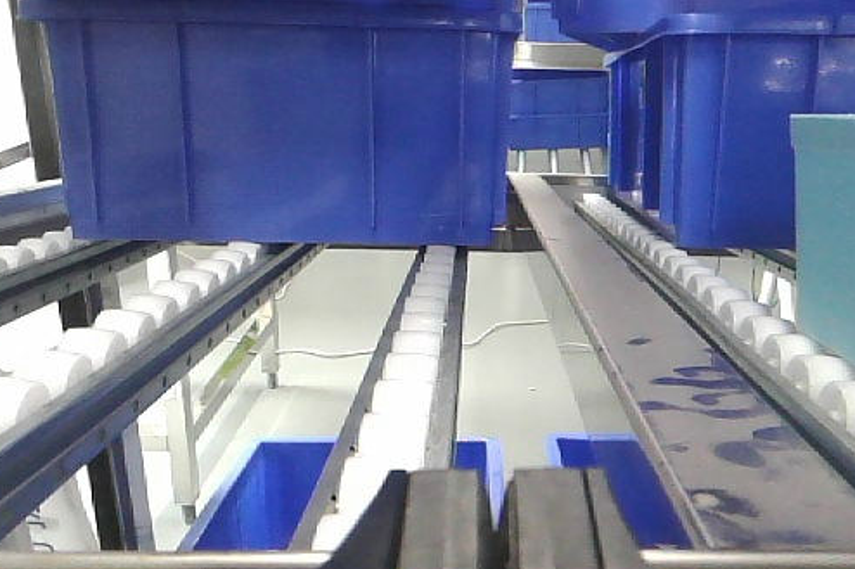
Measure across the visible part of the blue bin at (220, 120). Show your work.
True span: about 31.5 cm
Opposite edges: (59, 117), (503, 126)
Apparent span = sqrt((503 - 59)^2 + (126 - 117)^2) = 444 px
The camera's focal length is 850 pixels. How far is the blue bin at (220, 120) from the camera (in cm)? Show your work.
Distance from the camera = focal length * true span / apparent span = 850 * 31.5 / 444 = 60.3 cm
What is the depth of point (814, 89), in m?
0.617
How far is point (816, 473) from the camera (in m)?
0.219
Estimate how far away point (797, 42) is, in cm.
61.0
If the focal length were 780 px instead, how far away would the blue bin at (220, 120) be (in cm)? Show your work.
Distance from the camera = focal length * true span / apparent span = 780 * 31.5 / 444 = 55.3 cm
